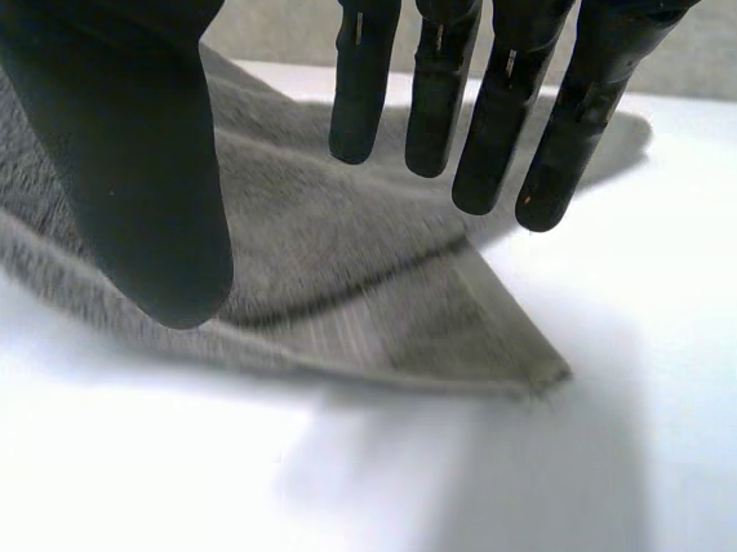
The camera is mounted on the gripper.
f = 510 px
Identify whichever of the point at x=333, y=43 and the point at x=398, y=484 lies farther from the camera.
The point at x=333, y=43.
Say the depth of the point at x=479, y=498.
235 mm.
How far away from the viewer does the point at x=426, y=513 sit?
233 mm.
Estimate how far from the lens the point at x=248, y=537 is.
234 mm.
How far away from the viewer does the point at x=440, y=495 sit?
238 mm.
Report the depth value at the point at x=669, y=306.
312 mm.
Estimate, in the real 3D scene, the distance from the point at x=479, y=498 to the point at x=440, y=495.
18 mm.
